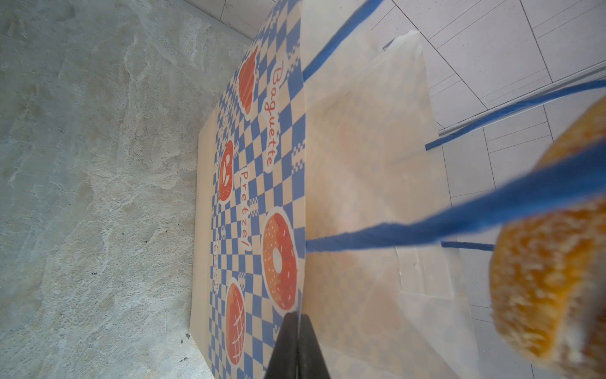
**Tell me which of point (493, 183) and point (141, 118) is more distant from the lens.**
Looks like point (493, 183).

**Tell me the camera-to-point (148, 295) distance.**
26.8 cm or so.

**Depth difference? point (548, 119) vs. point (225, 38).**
23.6 cm.

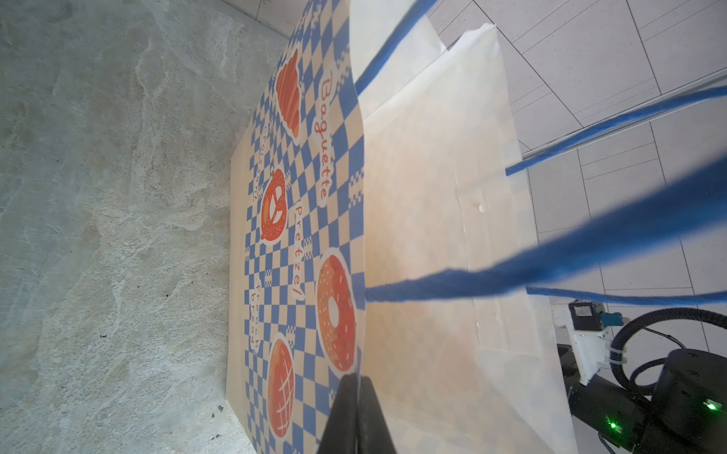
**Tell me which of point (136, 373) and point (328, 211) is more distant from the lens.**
Looks like point (136, 373).

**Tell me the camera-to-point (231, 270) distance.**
29.9 cm or so.

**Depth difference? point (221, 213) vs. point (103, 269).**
6.8 cm.

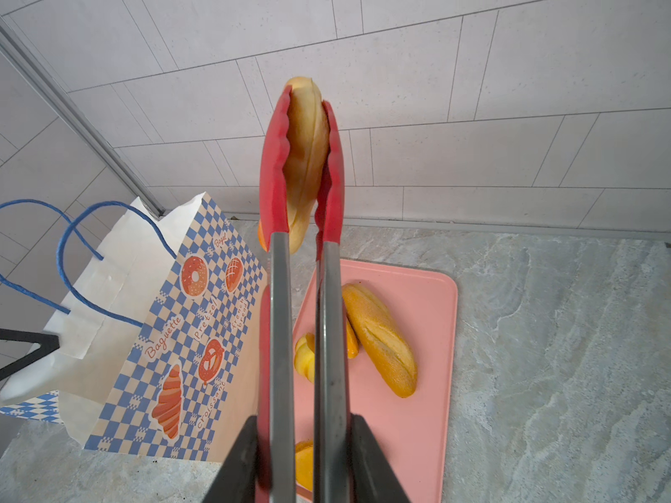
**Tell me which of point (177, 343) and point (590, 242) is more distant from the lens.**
Looks like point (590, 242).

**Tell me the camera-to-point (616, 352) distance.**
43.7 cm or so.

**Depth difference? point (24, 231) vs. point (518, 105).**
9.8 cm.

